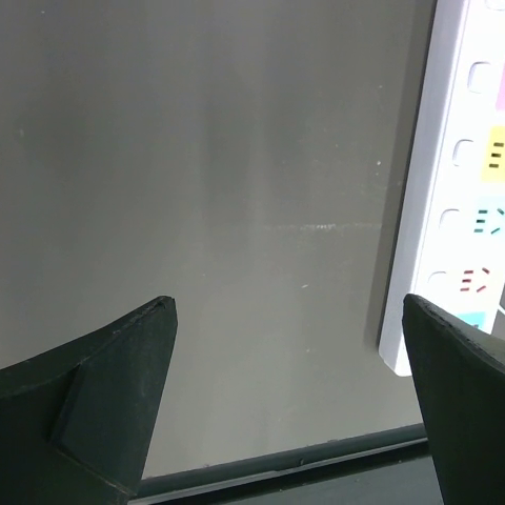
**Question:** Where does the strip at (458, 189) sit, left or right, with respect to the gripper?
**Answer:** right

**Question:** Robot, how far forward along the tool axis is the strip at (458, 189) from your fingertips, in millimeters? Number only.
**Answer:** 112

